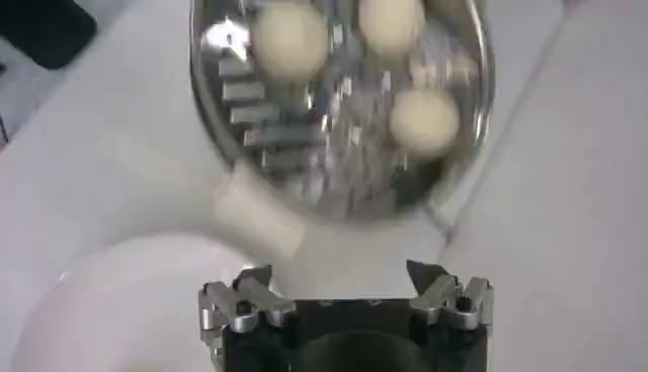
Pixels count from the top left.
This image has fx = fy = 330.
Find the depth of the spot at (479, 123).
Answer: 13.3 in.
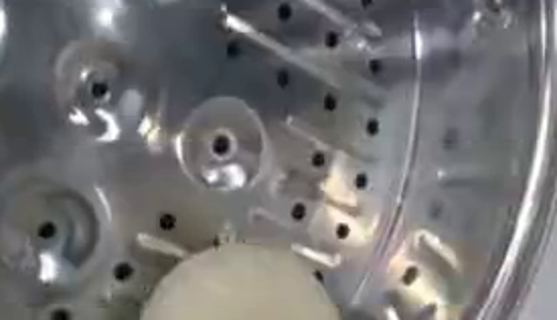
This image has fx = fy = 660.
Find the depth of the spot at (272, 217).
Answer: 10.4 in.
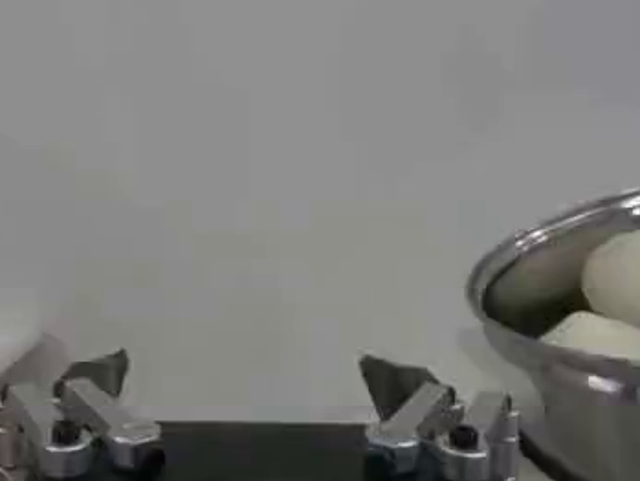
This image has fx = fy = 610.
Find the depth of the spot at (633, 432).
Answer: 10.1 in.
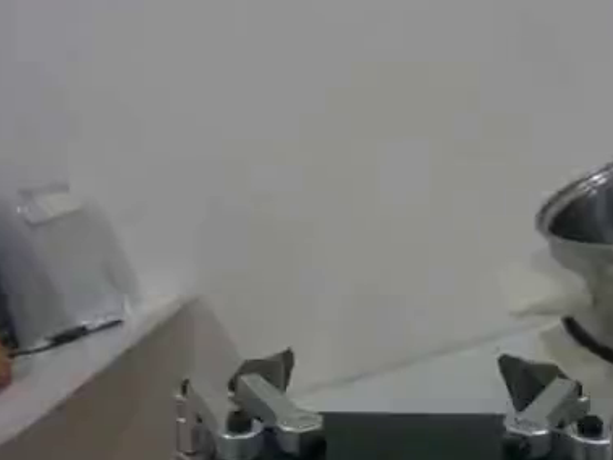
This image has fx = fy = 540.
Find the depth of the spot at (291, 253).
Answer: 30.0 in.
